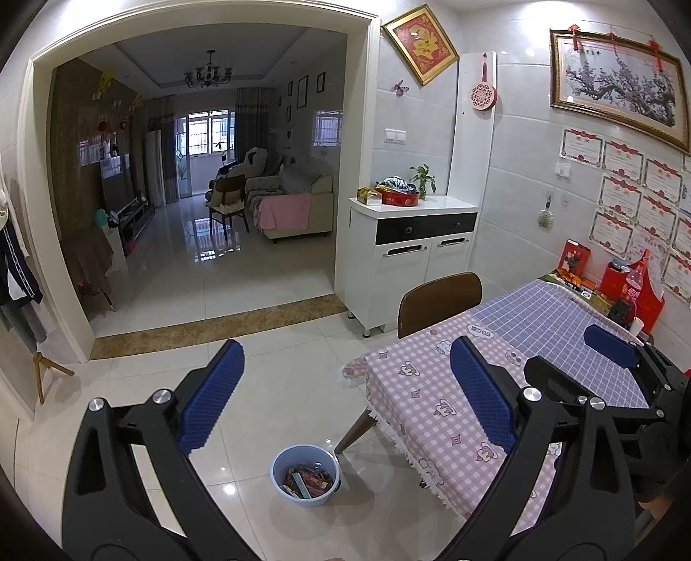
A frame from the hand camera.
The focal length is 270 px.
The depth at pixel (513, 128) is 4.4 ft.
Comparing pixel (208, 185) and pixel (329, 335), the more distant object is pixel (208, 185).
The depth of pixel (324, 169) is 11.3 ft.
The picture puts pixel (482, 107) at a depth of 4.7 ft.
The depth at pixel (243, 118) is 16.6 ft.
